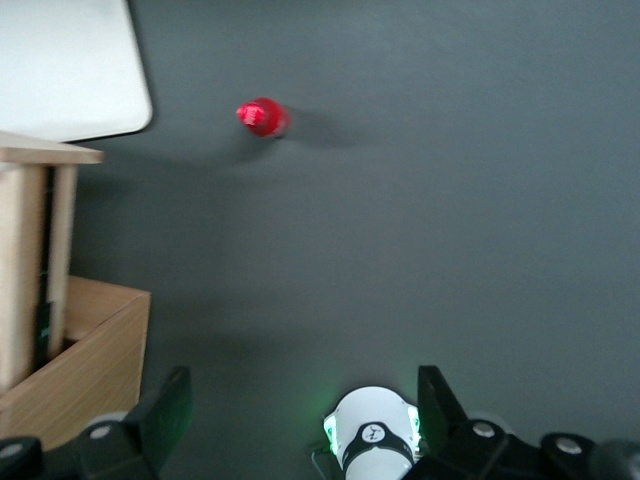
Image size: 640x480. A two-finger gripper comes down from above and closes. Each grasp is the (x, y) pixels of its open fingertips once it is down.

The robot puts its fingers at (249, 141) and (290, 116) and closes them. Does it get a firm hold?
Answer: No

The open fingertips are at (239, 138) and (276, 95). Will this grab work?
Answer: Yes

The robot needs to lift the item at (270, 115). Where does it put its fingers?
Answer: [[249, 92], [269, 139]]

